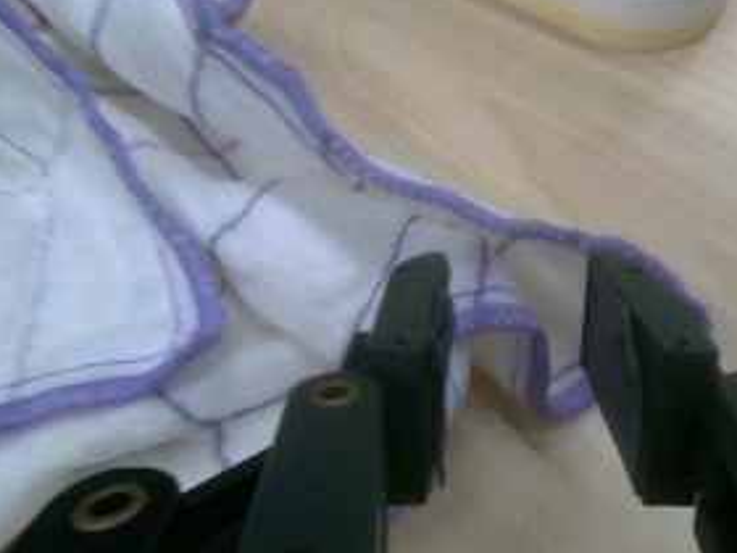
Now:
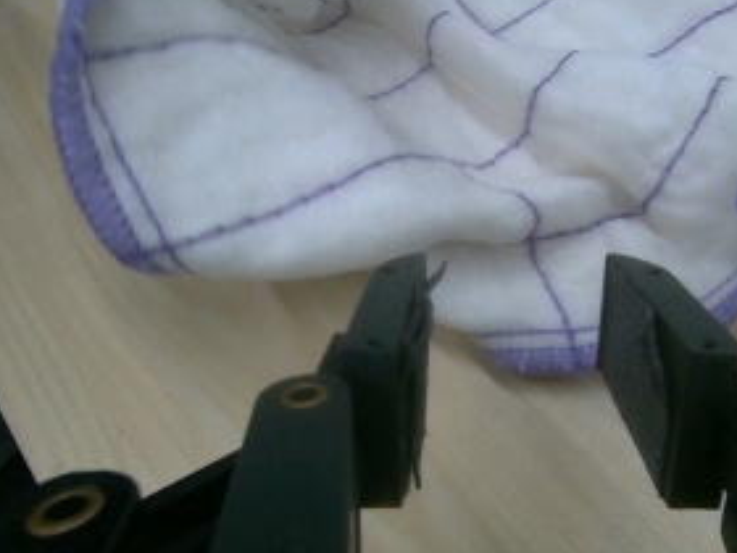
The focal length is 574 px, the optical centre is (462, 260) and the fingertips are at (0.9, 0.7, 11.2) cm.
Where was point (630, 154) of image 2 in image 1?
[314, 312]
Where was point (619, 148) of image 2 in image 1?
[302, 307]
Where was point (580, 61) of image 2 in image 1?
[268, 203]
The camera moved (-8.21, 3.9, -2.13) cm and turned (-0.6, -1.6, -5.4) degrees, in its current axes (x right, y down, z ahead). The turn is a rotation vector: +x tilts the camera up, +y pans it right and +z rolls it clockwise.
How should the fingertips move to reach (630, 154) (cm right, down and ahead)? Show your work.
Match in image 1: (314, 312)
Lens distortion: small
Corrected for the turn = (314, 312) rotated by (0.6, 1.6, 5.4) degrees = (327, 292)
Shift in x = 327 - 630 = -303 px
Pixels from centre = 327 - 462 = -135 px
Depth = (focal length × move right - pixels from centre × move ahead) / shift = (574 × (-8.21) - (-135) × (-2.13)) / (-303) = (-4712.54 - 287.55) / (-303) = -5000.09 / (-303) = 16.5 cm
Right of the camera = (x - centre x) × depth / focal length = (630 - 462) × 16.5 / 574 = 4.8 cm
Down from the camera = (y - centre y) × depth / focal length = (154 - 260) × 16.5 / 574 = -3.0 cm
Offset = (right, down, depth) - fingertips = (4.8, -3.0, 16.5) - (0.9, 0.7, 11.2) = (3.9, -3.7, 5.3) cm
Would closing now pinch that exact spot? no
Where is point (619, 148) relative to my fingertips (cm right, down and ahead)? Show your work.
Match in image 1: (302, 307)
Lens distortion: small
Corrected for the turn = (302, 307) rotated by (0.6, 1.6, 5.4) degrees = (316, 286)
Shift in x = 316 - 619 = -303 px
Pixels from centre = 316 - 462 = -146 px
Depth = (focal length × move right - pixels from centre × move ahead) / shift = (574 × (-8.21) - (-146) × (-2.13)) / (-303) = (-4712.54 - 310.98) / (-303) = -5023.52 / (-303) = 16.6 cm
Right of the camera = (x - centre x) × depth / focal length = (619 - 462) × 16.6 / 574 = 4.5 cm
Down from the camera = (y - centre y) × depth / focal length = (148 - 260) × 16.6 / 574 = -3.2 cm
Offset = (right, down, depth) - fingertips = (4.5, -3.2, 16.6) - (0.9, 0.7, 11.2) = (3.6, -3.9, 5.4) cm
Would closing now pinch that exact spot? no
